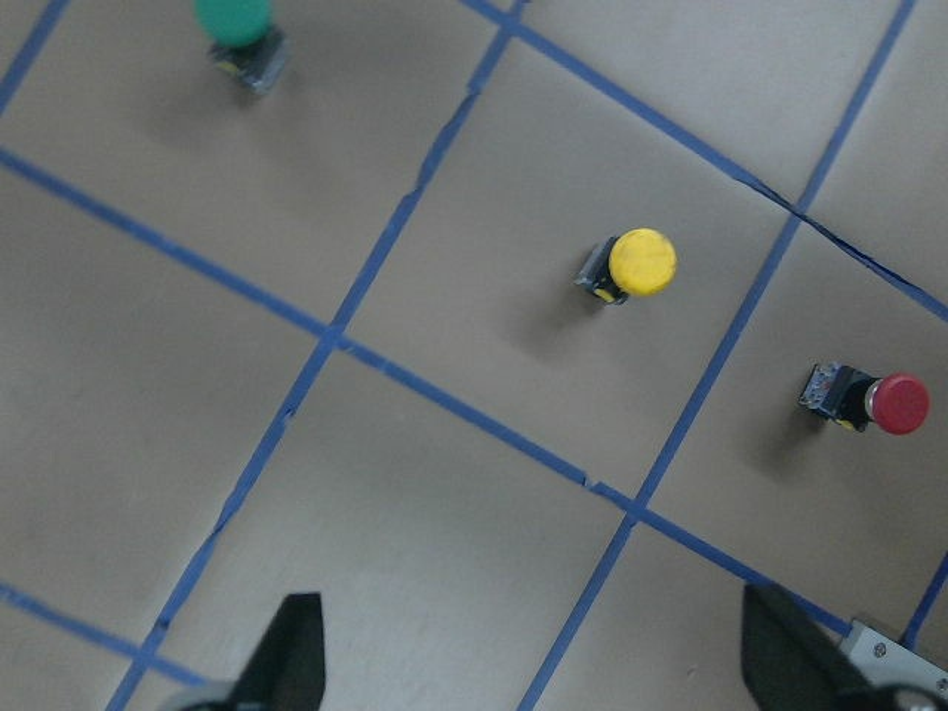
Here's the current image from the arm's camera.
[request] Given the wrist camera frame, should the end effector be moved up or down to point directly at the cap at <643, 259>?
[reply] Up
[request] Sideways, where's the cap at <643, 259> compared to the fingertips?
[reply] 8.2 centimeters right
[request] What's the distance to the cap at <643, 259> from the camera position?
[reply] About 38.9 centimeters
